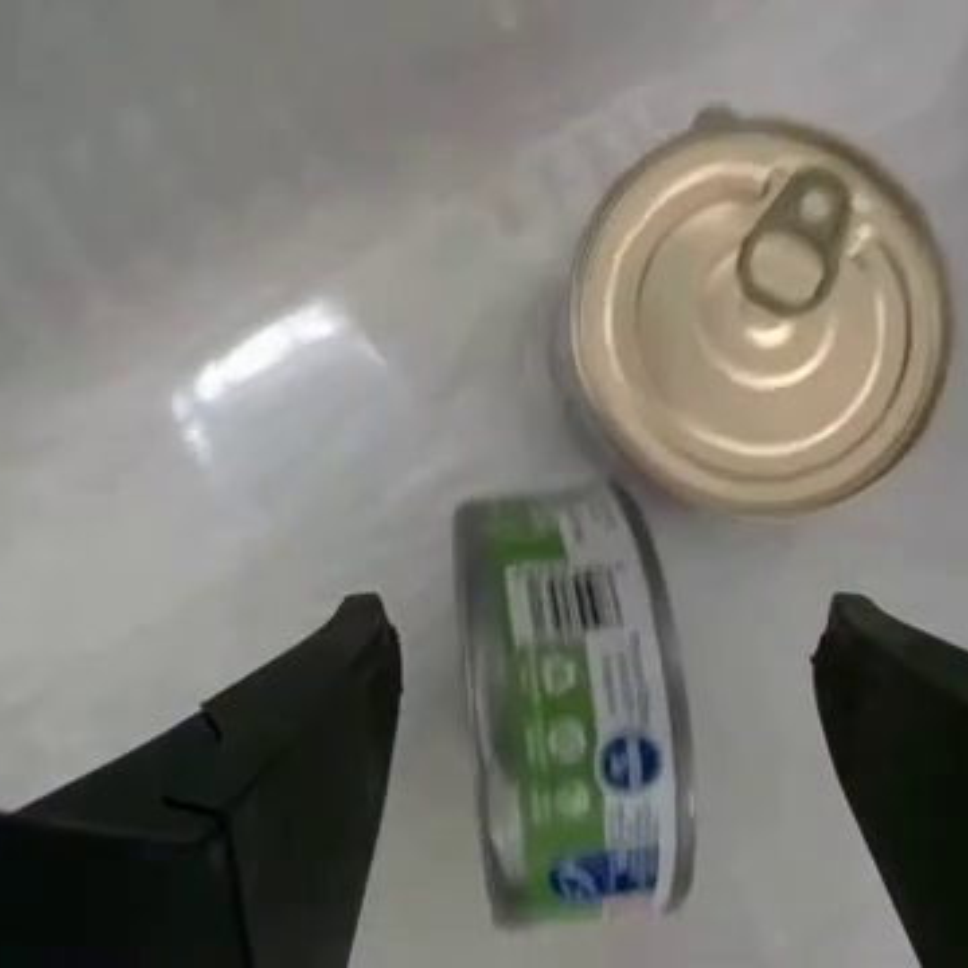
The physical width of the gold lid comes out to 0.085 metres.
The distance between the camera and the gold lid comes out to 0.190 metres.
